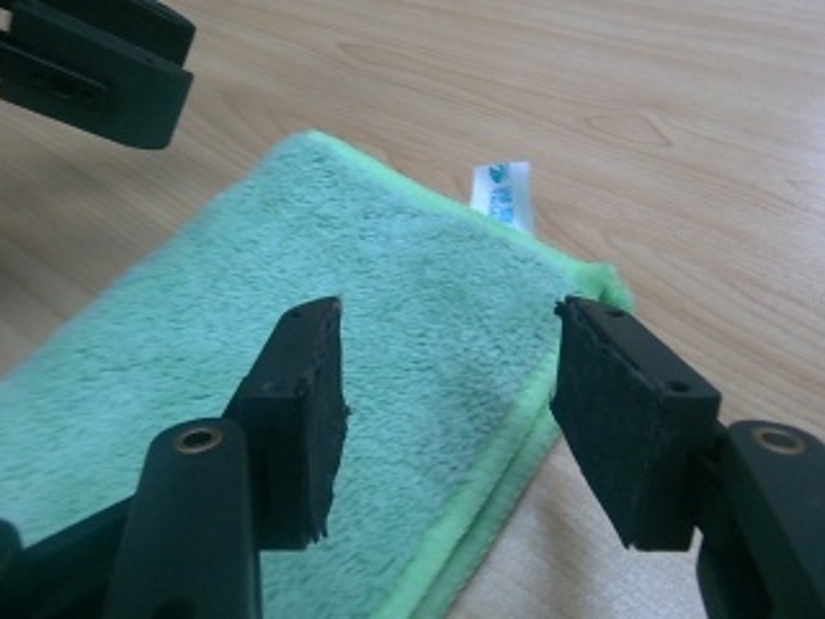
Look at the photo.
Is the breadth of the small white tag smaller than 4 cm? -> Yep
